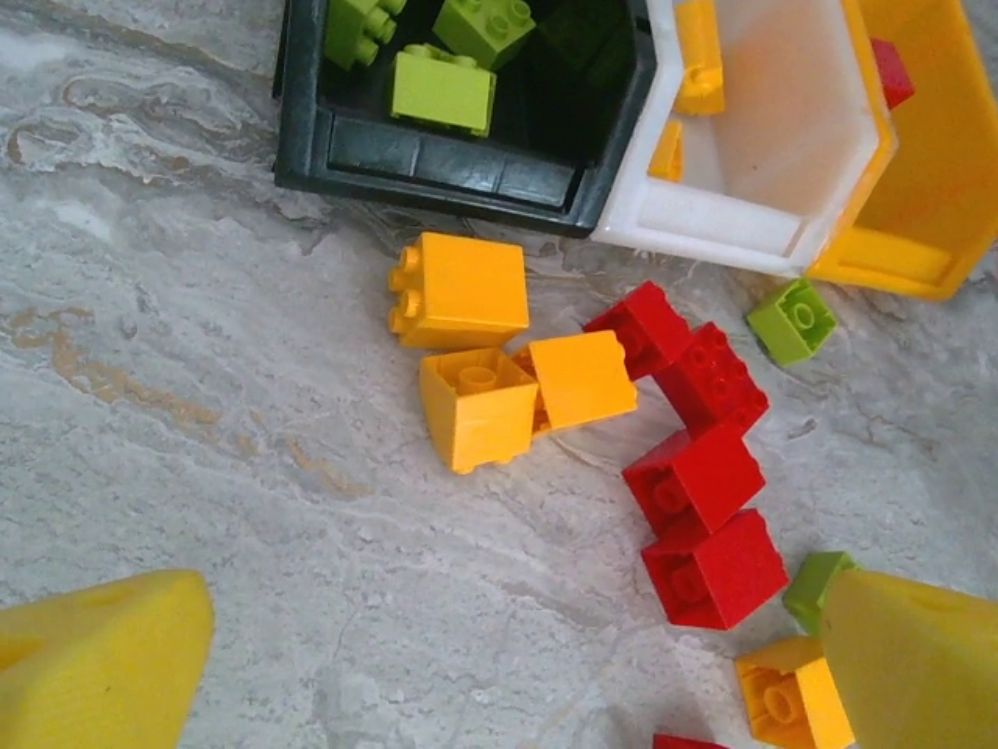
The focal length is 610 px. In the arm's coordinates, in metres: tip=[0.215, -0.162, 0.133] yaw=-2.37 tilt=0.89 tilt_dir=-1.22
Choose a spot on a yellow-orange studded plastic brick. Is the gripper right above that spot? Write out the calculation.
Yellow-orange studded plastic brick: pixel (459, 287)
Spot straight below the gripper: (347, 600)
Gap right in the picture: about 0.022 m
Gap up in the picture: about 0.100 m
Picture right, in the arm's axes = (cos(yaw), sin(yaw)) = (cos(-2.37), sin(-2.37)) = (-0.717, -0.697)
Picture up, in the arm's axes = (-sin(yaw), cos(yaw)) = (0.697, -0.717)
Move = gap right * picture right + gap up * picture up = 0.022 * (-0.717, -0.697) + 0.100 * (0.697, -0.717) = (0.054, -0.087) m
New position = tip + move = (0.215, -0.162) + (0.054, -0.087) = (0.269, -0.249) m
Distance to move = sqrt(0.054^2 + (-0.087)^2) = 0.102 m
Lined up (within 0.02 m)? 0.102 >= 0.02, so no
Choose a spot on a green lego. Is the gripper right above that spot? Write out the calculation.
Green lego: pixel (484, 30)
Spot straight below the gripper: (347, 600)
Gap right in the picture: about 0.031 m
Gap up in the picture: about 0.228 m
Picture right, in the arm's axes = (cos(yaw), sin(yaw)) = (cos(-2.37), sin(-2.37)) = (-0.717, -0.697)
Picture up, in the arm's axes = (-sin(yaw), cos(yaw)) = (0.697, -0.717)
Move = gap right * picture right + gap up * picture up = 0.031 * (-0.717, -0.697) + 0.228 * (0.697, -0.717) = (0.137, -0.185) m
New position = tip + move = (0.215, -0.162) + (0.137, -0.185) = (0.352, -0.347) m
Distance to move = sqrt(0.137^2 + (-0.185)^2) = 0.230 m
Lined up (within 0.02 m)? 0.230 >= 0.02, so no
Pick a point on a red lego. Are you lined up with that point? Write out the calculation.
Red lego: pixel (714, 581)
Spot straight below the gripper: (347, 600)
Gap right in the picture: about 0.125 m
Gap up in the picture: about 0.007 m
Picture right, in the arm's axes = (cos(yaw), sin(yaw)) = (cos(-2.37), sin(-2.37)) = (-0.717, -0.697)
Picture up, in the arm's axes = (-sin(yaw), cos(yaw)) = (0.697, -0.717)
Move = gap right * picture right + gap up * picture up = 0.125 * (-0.717, -0.697) + 0.007 * (0.697, -0.717) = (-0.085, -0.092) m
New position = tip + move = (0.215, -0.162) + (-0.085, -0.092) = (0.130, -0.254) m
Distance to move = sqrt((-0.085)^2 + (-0.092)^2) = 0.125 m
Lined up (within 0.02 m)? 0.125 >= 0.02, so no
